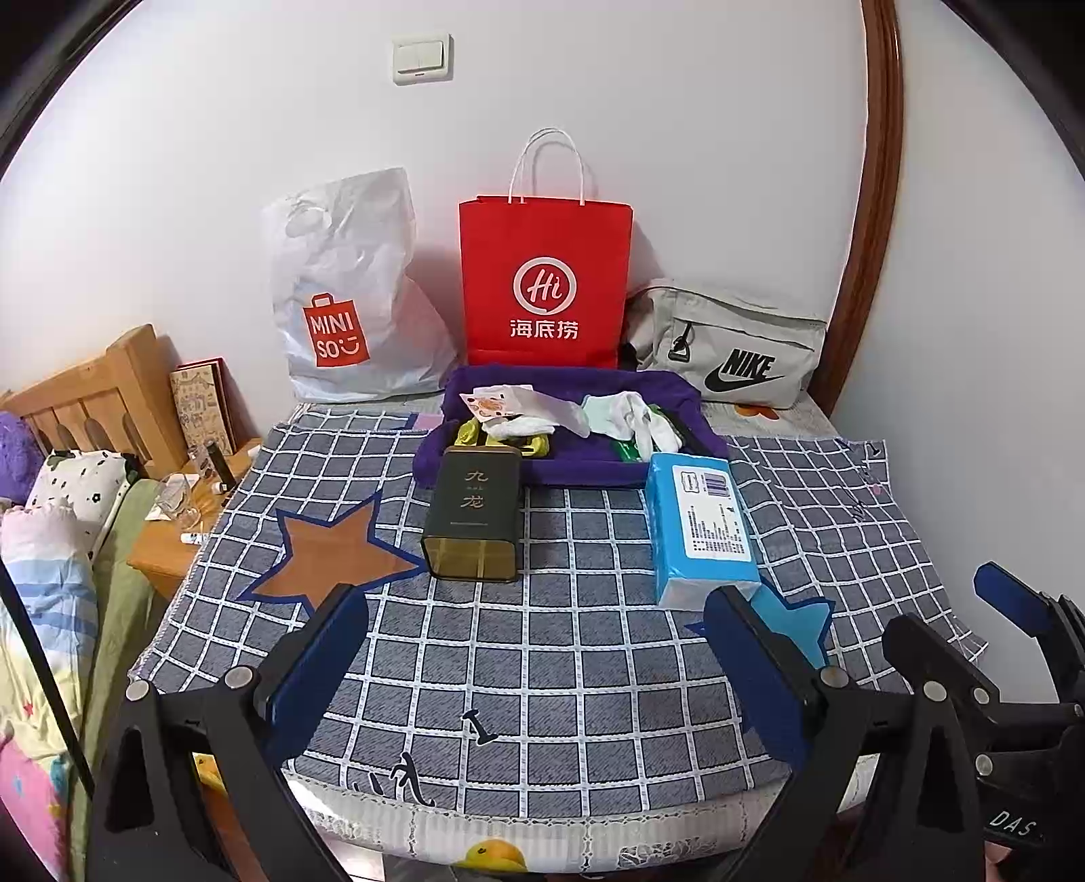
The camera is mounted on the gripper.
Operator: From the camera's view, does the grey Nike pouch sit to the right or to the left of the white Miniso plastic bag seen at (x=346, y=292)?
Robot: right
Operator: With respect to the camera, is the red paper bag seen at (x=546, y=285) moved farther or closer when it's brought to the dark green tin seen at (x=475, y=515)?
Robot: closer
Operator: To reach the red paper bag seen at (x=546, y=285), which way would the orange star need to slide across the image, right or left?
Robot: right
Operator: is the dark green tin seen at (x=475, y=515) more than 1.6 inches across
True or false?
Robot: true
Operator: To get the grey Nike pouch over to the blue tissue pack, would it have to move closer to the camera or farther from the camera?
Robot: closer
